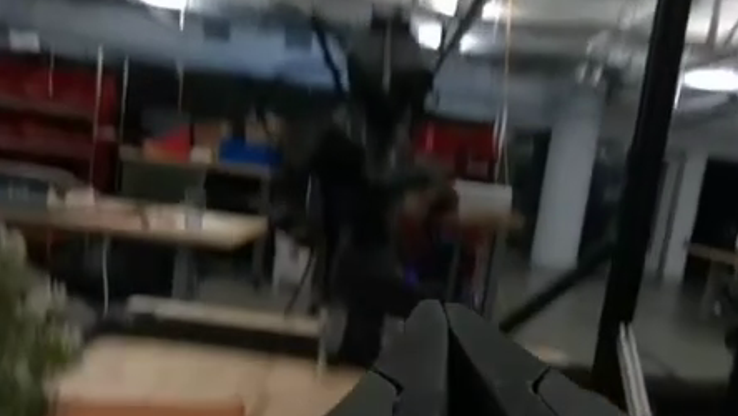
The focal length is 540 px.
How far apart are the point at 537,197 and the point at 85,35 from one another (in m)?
4.325

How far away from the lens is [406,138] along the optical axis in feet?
1.628

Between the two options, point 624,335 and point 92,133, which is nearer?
point 624,335

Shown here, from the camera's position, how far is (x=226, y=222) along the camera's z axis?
2791 mm

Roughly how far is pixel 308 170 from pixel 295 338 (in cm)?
40.1

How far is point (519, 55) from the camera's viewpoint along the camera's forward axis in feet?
15.647

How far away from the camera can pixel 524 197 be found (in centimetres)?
485.7

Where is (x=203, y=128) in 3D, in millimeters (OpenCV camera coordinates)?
(-1539, -731, 5167)

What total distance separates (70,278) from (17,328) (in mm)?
2771

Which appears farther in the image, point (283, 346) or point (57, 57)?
point (57, 57)

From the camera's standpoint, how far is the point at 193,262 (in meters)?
2.538

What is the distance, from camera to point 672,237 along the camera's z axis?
4.687 m

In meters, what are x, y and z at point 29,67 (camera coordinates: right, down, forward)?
(-3.010, -1.239, 4.982)

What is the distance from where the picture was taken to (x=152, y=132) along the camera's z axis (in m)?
5.125

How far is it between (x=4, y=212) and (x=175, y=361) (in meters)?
1.978

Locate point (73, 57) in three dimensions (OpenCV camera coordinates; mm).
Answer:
(-2637, -1341, 5020)

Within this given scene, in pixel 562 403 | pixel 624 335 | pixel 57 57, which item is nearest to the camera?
pixel 562 403

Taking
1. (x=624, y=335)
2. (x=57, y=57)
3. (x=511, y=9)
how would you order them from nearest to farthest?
(x=624, y=335) < (x=511, y=9) < (x=57, y=57)

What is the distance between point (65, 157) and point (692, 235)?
5.714m

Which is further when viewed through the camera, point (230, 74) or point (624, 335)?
point (230, 74)

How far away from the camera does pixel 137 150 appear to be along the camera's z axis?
511.6cm

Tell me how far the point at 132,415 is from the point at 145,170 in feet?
9.803

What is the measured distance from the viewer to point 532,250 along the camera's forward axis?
4883mm
